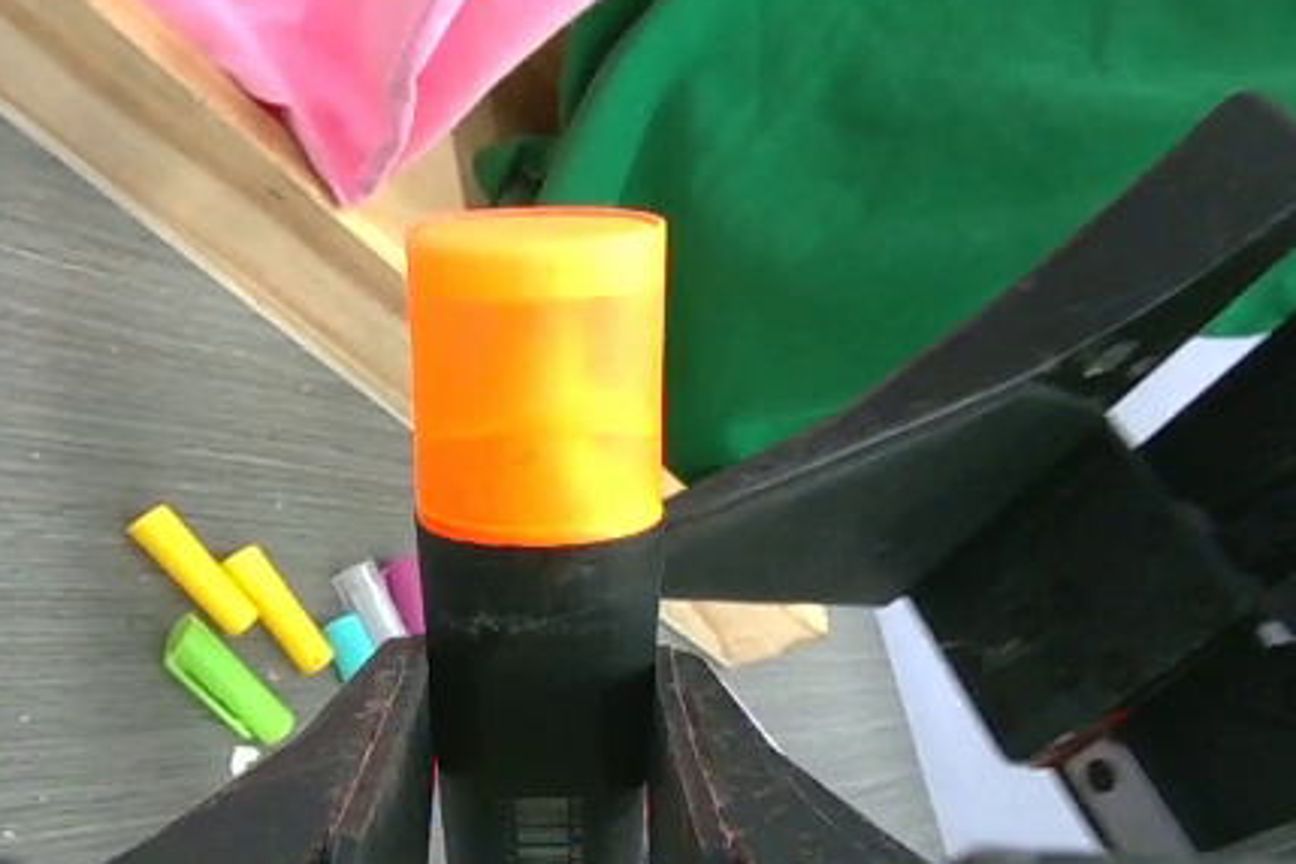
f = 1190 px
I'm wondering whether the orange cap is less wide than 1.7in.
yes

